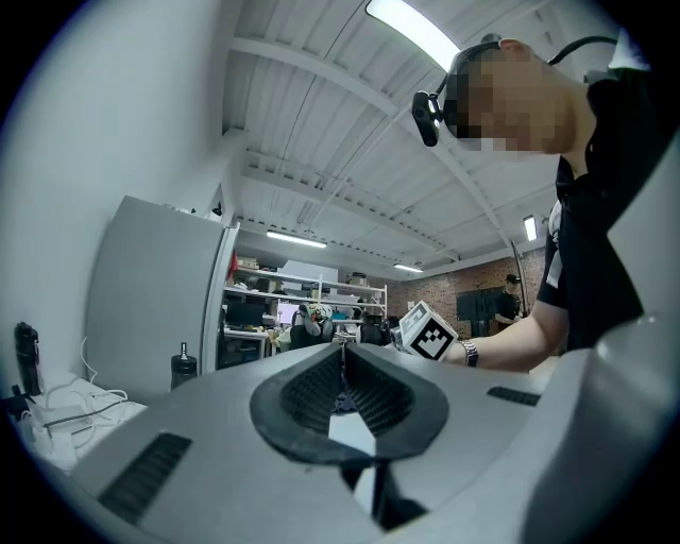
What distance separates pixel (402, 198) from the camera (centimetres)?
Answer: 232.1 cm.
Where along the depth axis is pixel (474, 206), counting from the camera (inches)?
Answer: 86.1 in.
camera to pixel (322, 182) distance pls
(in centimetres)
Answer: 213.2 cm.
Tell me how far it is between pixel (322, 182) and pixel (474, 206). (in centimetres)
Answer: 254.5 cm.
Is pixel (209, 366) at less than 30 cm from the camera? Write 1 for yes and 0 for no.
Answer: 0
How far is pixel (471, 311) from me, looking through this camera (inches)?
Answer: 118.0 in.
